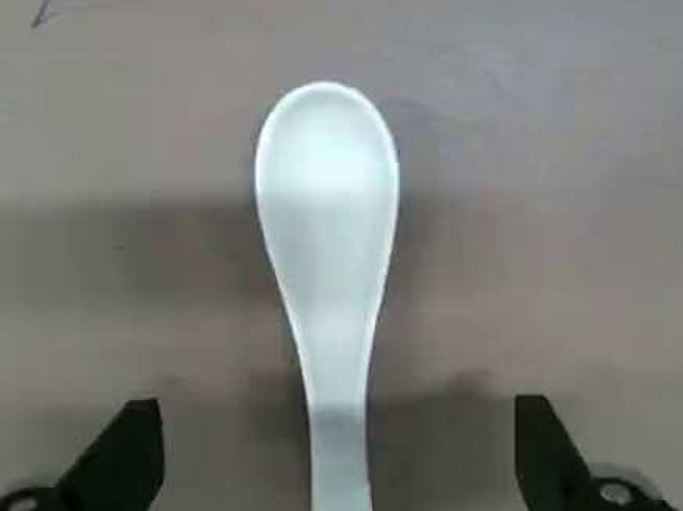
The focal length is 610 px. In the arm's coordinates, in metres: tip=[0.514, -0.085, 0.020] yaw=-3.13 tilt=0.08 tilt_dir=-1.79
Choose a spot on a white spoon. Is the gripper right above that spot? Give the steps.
White spoon: at (328, 205)
Spot straight below the gripper: (344, 396)
Offset right in the image: about -0.003 m
Offset up in the image: about 0.051 m
Image right, in the arm's axes = (cos(yaw), sin(yaw)) = (cos(-3.13), sin(-3.13)) = (-1.000, -0.012)
Image up, in the arm's axes = (-sin(yaw), cos(yaw)) = (0.012, -1.000)
Move = offset right * image right + offset up * image up = -0.003 * (-1.000, -0.012) + 0.051 * (0.012, -1.000) = (0.004, -0.051) m
Goal = tip + move = (0.514, -0.085) + (0.004, -0.051) = (0.518, -0.136) m
Length of the move = sqrt(0.004^2 + (-0.051)^2) = 0.051 m
Lined up (within 0.02 m)? 0.051 >= 0.02, so no
